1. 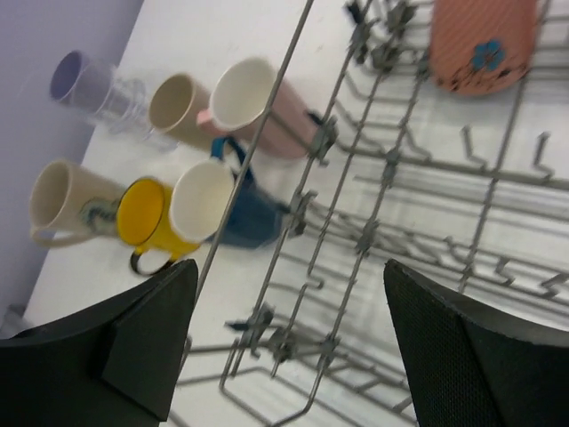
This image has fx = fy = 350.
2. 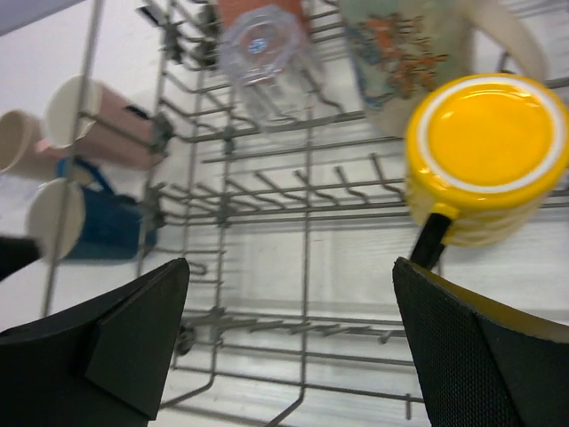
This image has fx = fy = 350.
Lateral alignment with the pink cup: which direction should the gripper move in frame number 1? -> right
